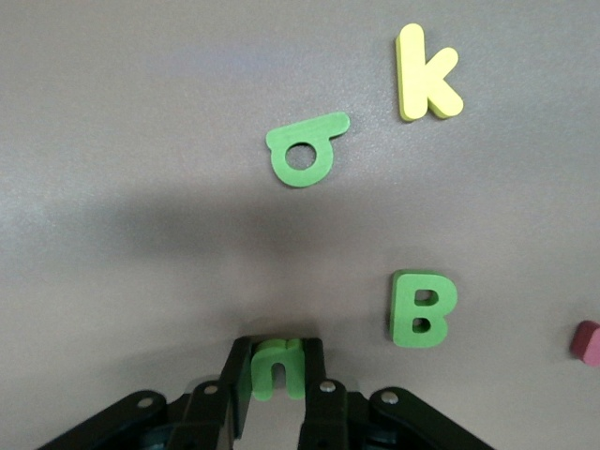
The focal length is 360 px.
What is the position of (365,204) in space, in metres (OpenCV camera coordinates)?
(0.026, -0.009, 0.147)

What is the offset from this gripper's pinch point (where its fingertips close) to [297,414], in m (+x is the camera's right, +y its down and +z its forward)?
(0.009, 0.024, -0.004)

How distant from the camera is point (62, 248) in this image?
15.0cm

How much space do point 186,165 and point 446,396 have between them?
0.488ft

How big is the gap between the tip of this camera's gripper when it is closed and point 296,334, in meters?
0.02

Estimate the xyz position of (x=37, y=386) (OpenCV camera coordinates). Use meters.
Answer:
(-0.117, 0.071, 0.159)

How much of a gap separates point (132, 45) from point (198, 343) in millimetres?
123

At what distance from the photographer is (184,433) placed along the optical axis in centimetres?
8.9

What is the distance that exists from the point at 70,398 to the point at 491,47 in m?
0.23

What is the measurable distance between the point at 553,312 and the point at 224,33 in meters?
0.18

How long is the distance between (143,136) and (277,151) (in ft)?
0.18

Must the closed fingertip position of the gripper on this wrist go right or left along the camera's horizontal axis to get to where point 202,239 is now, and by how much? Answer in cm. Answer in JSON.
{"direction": "left", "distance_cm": 3.0}

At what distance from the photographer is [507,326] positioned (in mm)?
153

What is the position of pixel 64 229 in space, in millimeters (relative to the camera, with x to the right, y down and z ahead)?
(-99, 1, 149)

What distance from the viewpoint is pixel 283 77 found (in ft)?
0.46

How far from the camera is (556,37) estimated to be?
5.41 inches

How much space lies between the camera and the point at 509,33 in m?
0.14

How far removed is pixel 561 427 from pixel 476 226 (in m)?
0.10

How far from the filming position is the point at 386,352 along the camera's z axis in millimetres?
156

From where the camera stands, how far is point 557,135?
14.2cm

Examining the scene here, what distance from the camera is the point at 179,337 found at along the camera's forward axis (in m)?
0.15

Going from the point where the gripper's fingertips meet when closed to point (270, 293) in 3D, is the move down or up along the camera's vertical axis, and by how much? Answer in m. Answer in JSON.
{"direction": "up", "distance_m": 0.031}
